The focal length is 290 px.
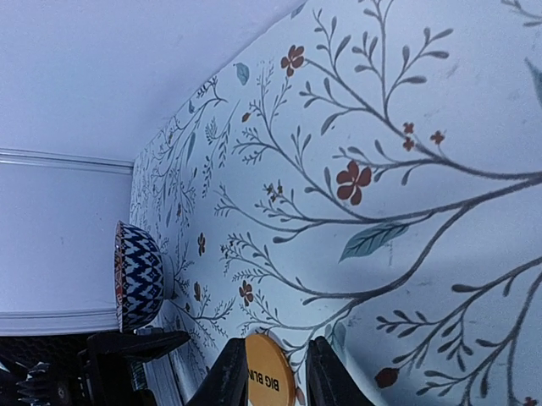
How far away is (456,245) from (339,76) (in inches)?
3.06

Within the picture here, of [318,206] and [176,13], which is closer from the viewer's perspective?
[318,206]

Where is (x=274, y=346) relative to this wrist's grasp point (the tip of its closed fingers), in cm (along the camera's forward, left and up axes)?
(3.2, 0.0, -1.7)

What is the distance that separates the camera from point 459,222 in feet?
0.22

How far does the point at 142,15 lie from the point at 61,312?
0.32m

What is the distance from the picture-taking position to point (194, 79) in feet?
0.79

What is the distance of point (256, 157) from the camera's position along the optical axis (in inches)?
6.12

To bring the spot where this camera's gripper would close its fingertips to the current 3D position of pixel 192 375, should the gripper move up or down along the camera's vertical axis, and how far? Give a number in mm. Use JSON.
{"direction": "down", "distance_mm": 108}

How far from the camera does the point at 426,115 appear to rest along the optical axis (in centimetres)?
7.5

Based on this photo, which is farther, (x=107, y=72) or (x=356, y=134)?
(x=107, y=72)

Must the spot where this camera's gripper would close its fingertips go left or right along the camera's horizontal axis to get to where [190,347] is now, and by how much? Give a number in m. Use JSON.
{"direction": "left", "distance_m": 0.075}

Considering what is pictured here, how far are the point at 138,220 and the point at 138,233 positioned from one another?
270mm

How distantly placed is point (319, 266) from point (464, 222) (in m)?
0.06

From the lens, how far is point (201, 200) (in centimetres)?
21.9

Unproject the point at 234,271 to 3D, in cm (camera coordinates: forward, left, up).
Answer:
(16.6, 2.3, -4.2)

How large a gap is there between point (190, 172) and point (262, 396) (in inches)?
7.39

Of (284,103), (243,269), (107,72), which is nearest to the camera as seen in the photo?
(284,103)

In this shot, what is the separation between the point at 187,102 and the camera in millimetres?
280

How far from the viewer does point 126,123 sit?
369mm

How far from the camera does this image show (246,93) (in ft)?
0.56

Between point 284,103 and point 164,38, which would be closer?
point 284,103

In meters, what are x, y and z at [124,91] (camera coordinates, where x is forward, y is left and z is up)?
(0.260, 0.155, 0.115)

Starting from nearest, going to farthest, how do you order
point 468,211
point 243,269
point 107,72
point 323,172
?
point 468,211, point 323,172, point 243,269, point 107,72

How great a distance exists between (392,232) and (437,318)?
3.0 centimetres

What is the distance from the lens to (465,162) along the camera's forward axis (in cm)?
6.5

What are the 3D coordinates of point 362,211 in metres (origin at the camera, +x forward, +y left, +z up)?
(0.094, -0.030, -0.003)

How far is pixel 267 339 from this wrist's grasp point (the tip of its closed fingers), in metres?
0.04
